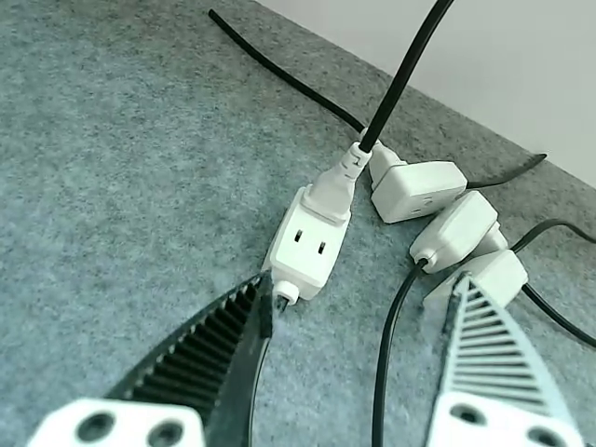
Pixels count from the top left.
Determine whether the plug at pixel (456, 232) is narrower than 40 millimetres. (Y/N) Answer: Y.
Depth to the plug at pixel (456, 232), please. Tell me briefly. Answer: The depth of the plug at pixel (456, 232) is 21.3 centimetres.
